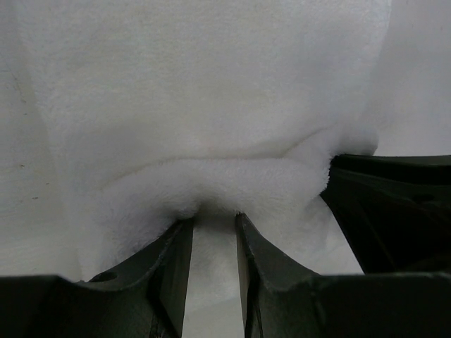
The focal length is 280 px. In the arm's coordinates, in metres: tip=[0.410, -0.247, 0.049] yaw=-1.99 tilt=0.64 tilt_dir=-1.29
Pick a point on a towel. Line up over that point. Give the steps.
Towel: pixel (212, 105)
Where the gripper would land: (206, 207)
Gap right in the picture ≈ 0.007 m
Gap up in the picture ≈ 0.056 m
Picture right, in the arm's axes = (cos(yaw), sin(yaw)) = (cos(-1.99), sin(-1.99)) = (-0.407, -0.913)
Picture up, in the arm's axes = (-sin(yaw), cos(yaw)) = (0.913, -0.407)
Move = gap right × picture right + gap up × picture up = 0.007 × (-0.407, -0.913) + 0.056 × (0.913, -0.407) = (0.048, -0.029) m
Target = tip + move = (0.410, -0.247) + (0.048, -0.029) = (0.458, -0.276) m
Distance to move = √(0.048² + (-0.029)²) = 0.056 m
Already lined up (within 0.02 m)? 0.056 ≥ 0.02, so no
